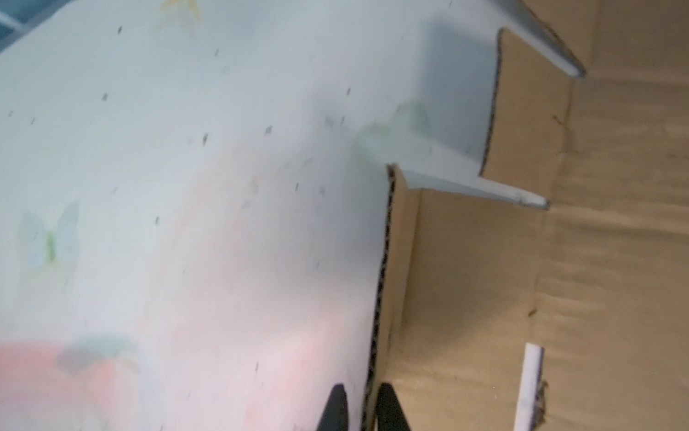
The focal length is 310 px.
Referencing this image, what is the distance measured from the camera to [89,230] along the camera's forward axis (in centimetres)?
17.8

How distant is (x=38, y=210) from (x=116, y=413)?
11.6cm

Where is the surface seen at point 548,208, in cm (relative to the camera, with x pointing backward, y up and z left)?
(-12.1, 0.3, -8.2)

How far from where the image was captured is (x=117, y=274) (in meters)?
0.17

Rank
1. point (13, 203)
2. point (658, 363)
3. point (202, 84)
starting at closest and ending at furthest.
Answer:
1. point (658, 363)
2. point (202, 84)
3. point (13, 203)

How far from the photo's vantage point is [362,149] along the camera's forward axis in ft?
0.47

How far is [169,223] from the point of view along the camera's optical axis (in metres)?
0.17

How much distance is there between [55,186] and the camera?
186mm

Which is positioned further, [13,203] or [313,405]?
[13,203]

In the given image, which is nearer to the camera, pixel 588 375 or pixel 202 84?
pixel 588 375

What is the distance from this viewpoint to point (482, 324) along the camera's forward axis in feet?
0.40

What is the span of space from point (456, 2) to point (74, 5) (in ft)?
0.71

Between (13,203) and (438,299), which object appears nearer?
(438,299)

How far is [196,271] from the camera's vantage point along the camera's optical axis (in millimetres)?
160

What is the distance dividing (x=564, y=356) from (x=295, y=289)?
114mm

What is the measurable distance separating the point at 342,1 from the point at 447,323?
0.479 ft

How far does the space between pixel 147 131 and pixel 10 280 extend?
0.388 ft

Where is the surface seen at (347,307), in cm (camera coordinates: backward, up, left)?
(-14.0, -3.9, -0.2)

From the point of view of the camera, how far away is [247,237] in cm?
15.5

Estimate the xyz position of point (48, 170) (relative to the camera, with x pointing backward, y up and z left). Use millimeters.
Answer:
(-188, 24, 169)

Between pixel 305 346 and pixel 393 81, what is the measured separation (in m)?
0.12

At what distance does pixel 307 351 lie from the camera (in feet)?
0.47

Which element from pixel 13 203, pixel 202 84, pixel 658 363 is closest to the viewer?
pixel 658 363
